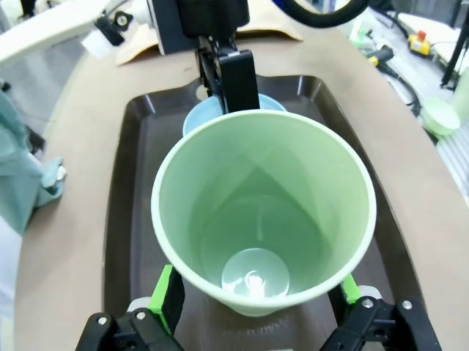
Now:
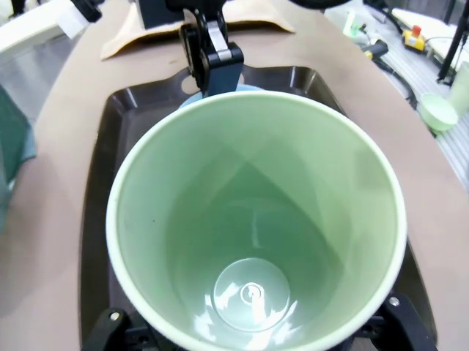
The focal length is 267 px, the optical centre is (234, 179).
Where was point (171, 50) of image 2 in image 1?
[184, 58]
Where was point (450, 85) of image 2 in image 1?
[453, 90]
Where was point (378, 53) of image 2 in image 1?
[383, 59]
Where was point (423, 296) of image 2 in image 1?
[415, 288]
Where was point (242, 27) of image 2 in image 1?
[252, 35]
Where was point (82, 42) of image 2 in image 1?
hidden
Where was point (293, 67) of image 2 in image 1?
[300, 76]
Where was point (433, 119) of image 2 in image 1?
[436, 124]
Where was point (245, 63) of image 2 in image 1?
[256, 72]
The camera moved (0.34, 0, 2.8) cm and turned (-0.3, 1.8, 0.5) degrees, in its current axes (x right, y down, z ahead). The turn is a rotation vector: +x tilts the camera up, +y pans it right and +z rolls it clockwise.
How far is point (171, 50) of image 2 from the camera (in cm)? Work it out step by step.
In image 1: (184, 58)
Lens distortion: too large to triangulate
Depth by eye: about 43.0 cm
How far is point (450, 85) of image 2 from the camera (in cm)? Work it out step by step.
In image 1: (453, 90)
Lens distortion: too large to triangulate
Depth by eye: about 53.6 cm
